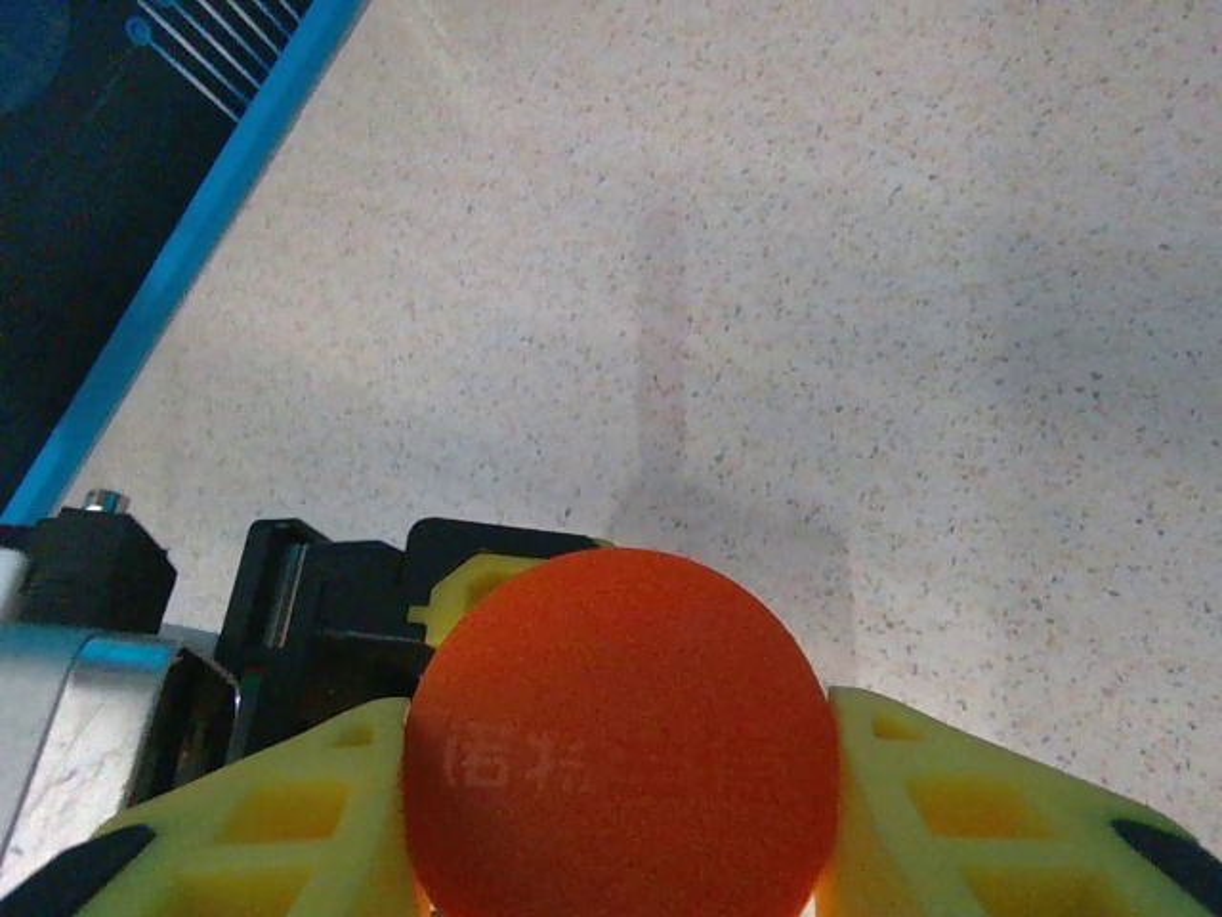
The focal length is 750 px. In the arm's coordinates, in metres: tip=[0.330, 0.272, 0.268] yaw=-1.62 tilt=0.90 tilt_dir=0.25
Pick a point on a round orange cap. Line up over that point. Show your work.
Round orange cap: at (621, 736)
Going straight down, the gripper lands at: (624, 743)
Offset right in the image ~ 0.008 m
Offset up in the image ~ 0.000 m
Image right, in the arm's axes = (cos(yaw), sin(yaw)) = (cos(-1.62), sin(-1.62)) = (-0.049, -0.999)
Image up, in the arm's axes = (-sin(yaw), cos(yaw)) = (0.999, -0.049)
Move = offset right * image right + offset up * image up = 0.008 * (-0.049, -0.999) + 0.000 * (0.999, -0.049) = (0.000, -0.008) m
Goal = tip + move = (0.330, 0.272) + (0.000, -0.008) = (0.330, 0.264) m
Distance to move = sqrt(0.000**2 + (-0.008)**2) = 0.008 m
Lined up before the move (within 0.02 m)? 0.008 < 0.02, so yes
